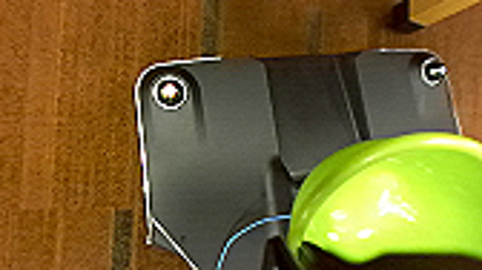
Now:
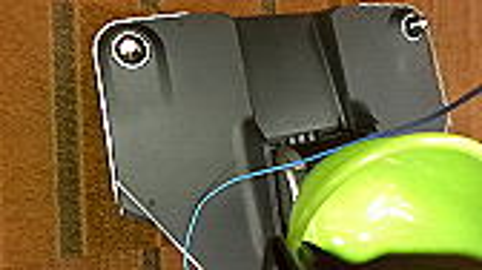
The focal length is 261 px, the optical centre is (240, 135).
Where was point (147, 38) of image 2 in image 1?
[185, 81]
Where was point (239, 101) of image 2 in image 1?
[268, 143]
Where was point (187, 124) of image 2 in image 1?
[219, 163]
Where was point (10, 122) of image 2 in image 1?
[40, 143]
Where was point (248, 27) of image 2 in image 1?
[277, 69]
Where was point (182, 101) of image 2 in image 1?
[214, 141]
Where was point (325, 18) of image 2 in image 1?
[348, 61]
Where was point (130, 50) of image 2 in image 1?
[170, 93]
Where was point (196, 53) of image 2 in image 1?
[229, 95]
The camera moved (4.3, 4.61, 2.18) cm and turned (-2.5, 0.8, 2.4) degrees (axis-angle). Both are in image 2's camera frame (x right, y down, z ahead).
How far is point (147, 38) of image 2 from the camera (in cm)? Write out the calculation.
In image 1: (185, 81)
Lens distortion: small
Without the rotation = (185, 81) rotated by (2.5, -0.8, -2.4) degrees = (178, 71)
Disparity in y = 71 − 38 = 33 px
Pixels from centre = 71 − 135 = -64 px
Depth = (focal length × move down − pixels from centre × move ahead) ÷ disparity = (261 × 4.61 − (-64) × 2.18) ÷ 33 = (1203.21 − (-139.52)) ÷ 33 = 1342.73 ÷ 33 = 40.7 cm
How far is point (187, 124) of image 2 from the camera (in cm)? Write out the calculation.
In image 1: (219, 163)
Lens distortion: small
Without the rotation = (219, 163) rotated by (2.5, -0.8, -2.4) degrees = (216, 152)
Disparity in x = 216 − 187 = 29 px
Pixels from centre = 216 − 240 = -24 px
Depth = (focal length × move right − pixels from centre × move ahead) ÷ disparity = (261 × 4.3 − (-24) × 2.18) ÷ 29 = (1122.3 − (-52.32)) ÷ 29 = 1174.62 ÷ 29 = 40.5 cm
